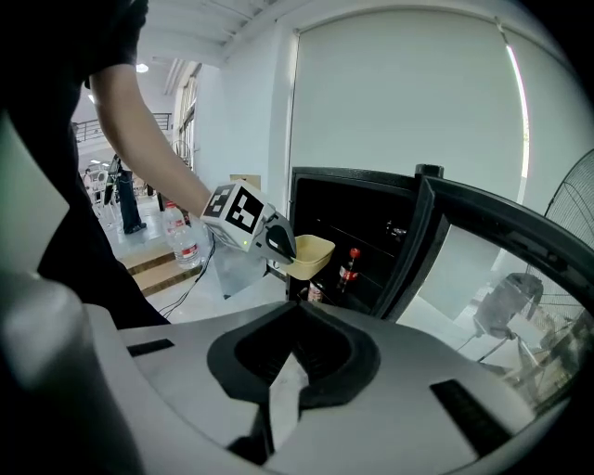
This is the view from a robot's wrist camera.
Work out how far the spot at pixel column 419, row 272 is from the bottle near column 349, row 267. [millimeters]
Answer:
297 mm
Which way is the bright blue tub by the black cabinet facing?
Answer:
The tub by the black cabinet is pale yellow, not bright blue.
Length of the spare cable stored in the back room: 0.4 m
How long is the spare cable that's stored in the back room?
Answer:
0.4 m
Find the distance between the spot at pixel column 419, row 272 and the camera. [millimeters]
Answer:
139 mm
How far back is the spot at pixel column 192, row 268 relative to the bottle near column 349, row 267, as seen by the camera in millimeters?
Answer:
918 mm
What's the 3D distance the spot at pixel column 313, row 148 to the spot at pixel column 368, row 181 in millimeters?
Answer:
1060 mm
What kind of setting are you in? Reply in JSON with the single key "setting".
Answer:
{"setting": "indoor room with white walls"}
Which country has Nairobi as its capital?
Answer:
Kenya
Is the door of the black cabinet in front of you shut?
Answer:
No, the cabinet's door is open.
